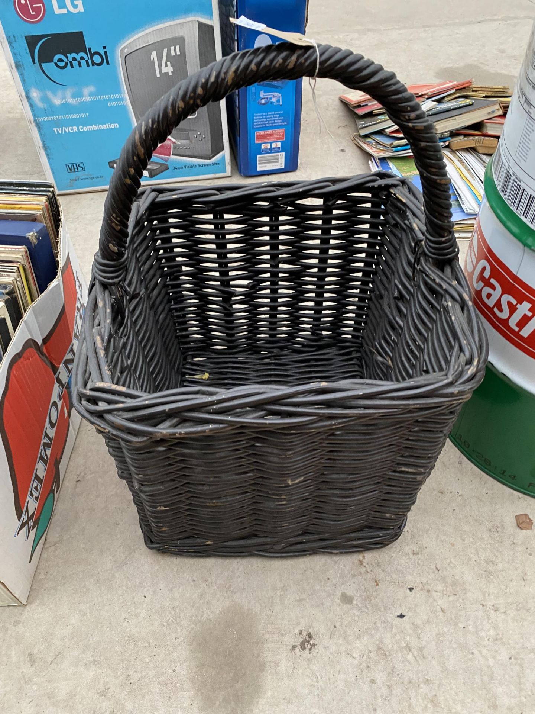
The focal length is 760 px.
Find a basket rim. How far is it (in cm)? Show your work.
Location: (287, 399)
Edges: (87, 419), (483, 362)
Span in pixels = sqrt((483 - 87)^2 + (419 - 362)^2) = 400 px
Actual span: about 35.1 cm
Depth = focal length * actual span / span in pixels = 760 * 35.1 / 400 = 66.7 cm
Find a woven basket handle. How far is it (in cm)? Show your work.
Location: (276, 71)
Edges: (122, 151), (427, 119)
Span in pixels = sqrt((427 - 122)^2 + (151 - 119)^2) = 307 px
Actual span: about 27.8 cm
Depth = focal length * actual span / span in pixels = 760 * 27.8 / 307 = 68.8 cm
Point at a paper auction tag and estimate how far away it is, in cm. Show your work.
Location: (272, 31)
Edges: (230, 18), (314, 44)
Span in pixels = sqrt((314 - 230)^2 + (44 - 18)^2) = 88 px
Actual span: about 7.5 cm
Depth = focal length * actual span / span in pixels = 760 * 7.5 / 88 = 64.8 cm
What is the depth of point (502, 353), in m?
0.897
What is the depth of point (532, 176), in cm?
76.2
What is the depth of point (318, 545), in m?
0.898
